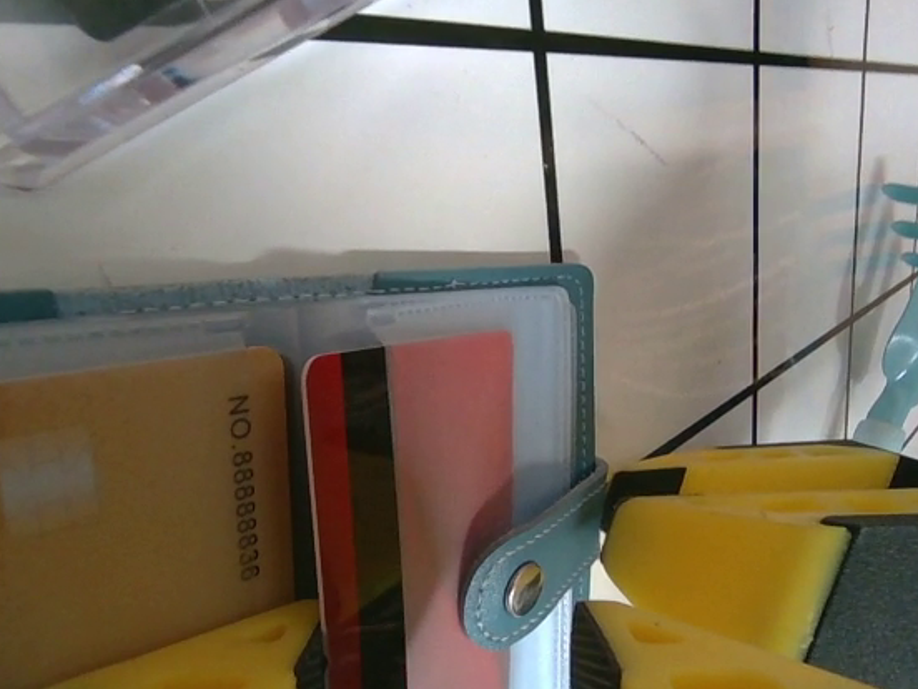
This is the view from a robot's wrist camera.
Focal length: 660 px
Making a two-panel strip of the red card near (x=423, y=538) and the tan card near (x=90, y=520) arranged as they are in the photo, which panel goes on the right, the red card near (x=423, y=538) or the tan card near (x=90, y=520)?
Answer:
The red card
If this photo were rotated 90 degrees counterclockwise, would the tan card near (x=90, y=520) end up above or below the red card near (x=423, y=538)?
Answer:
Below
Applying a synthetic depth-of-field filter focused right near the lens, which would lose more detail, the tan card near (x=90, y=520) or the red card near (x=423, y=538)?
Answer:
The red card
